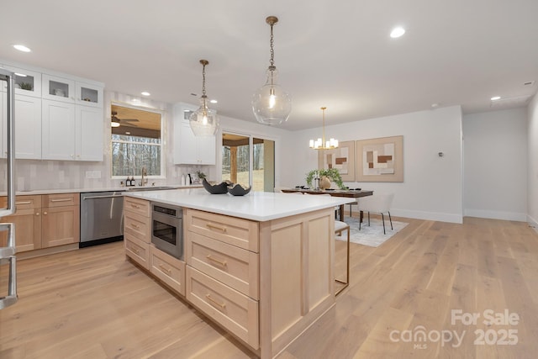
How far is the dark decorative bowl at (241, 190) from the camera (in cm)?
234.2
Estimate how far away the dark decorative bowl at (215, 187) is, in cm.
255.9
